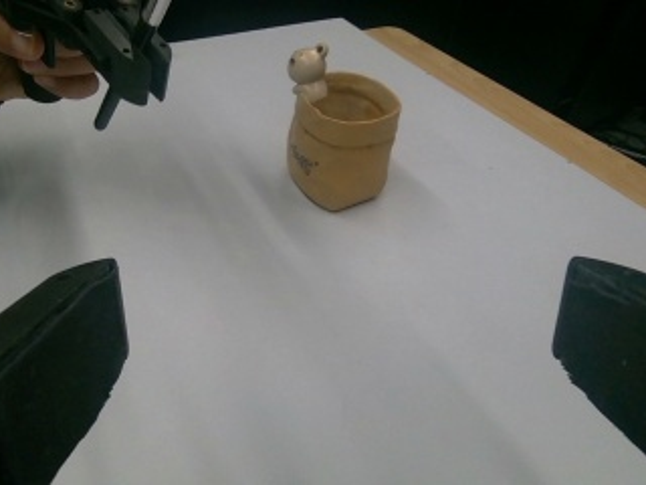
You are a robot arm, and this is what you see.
Checking: how far is point (491, 120) from my camera right now?
46.2 cm.

what's the real distance point (491, 120) to point (265, 326)
33.8 cm.

What distance is point (398, 142) from the camera at?
41.7 cm.

farther from camera: point (265, 326) or point (582, 318)?
Point (265, 326).

how far behind point (247, 459), depth-wise, is point (501, 53)?
128.3 cm.

How far apart are point (400, 306) and point (501, 53) in real space, point to point?
148.5 cm.

Check whether the distance from the camera to point (400, 306) is below 10 cm.
No.

